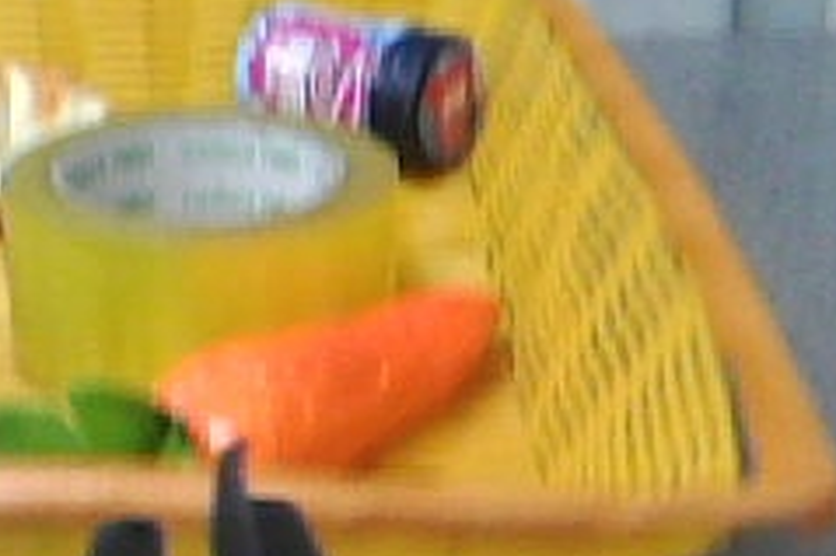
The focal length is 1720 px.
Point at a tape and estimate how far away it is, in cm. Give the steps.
Pixel: (162, 232)
Opposite edges: (9, 260), (393, 229)
Span in the image = sqrt((393 - 9)**2 + (260 - 229)**2) = 385 px
True span ~ 10.2 cm
Depth = focal length * true span / span in the image = 1720 * 10.2 / 385 = 45.6 cm
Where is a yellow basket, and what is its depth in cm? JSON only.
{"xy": [645, 424], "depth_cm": 36.2}
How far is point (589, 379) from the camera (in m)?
0.405
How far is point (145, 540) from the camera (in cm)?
11.0
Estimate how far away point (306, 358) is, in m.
0.391
